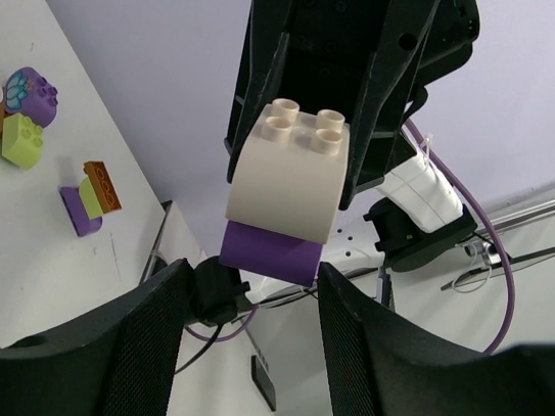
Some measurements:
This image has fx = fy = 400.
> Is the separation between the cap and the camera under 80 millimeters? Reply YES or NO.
I can't tell, because I don't see any cap.
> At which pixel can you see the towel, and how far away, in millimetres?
The camera can't see the towel from here.
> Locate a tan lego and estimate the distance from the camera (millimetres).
(x=289, y=177), 117 millimeters
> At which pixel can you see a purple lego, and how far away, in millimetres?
(x=269, y=258), 127 millimeters
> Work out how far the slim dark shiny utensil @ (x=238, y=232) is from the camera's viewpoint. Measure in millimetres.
I don't see a slim dark shiny utensil.
